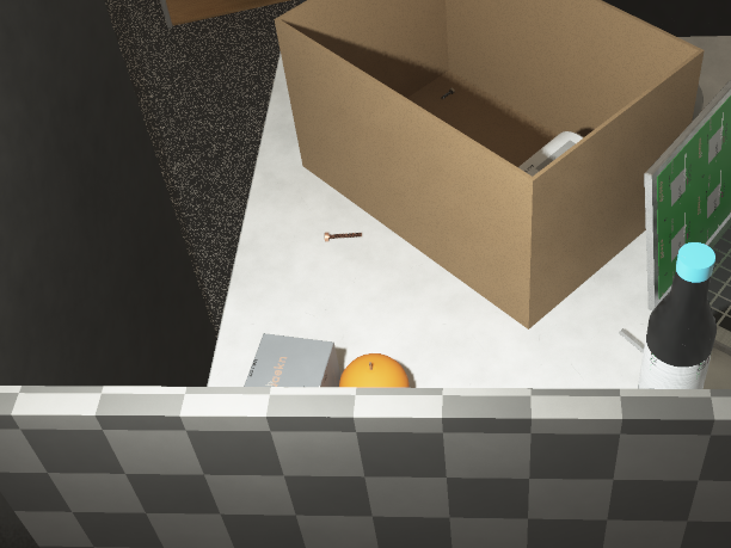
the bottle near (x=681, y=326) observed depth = 0.9 m
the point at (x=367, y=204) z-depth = 1.2 m
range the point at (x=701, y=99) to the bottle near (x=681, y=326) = 0.5 m
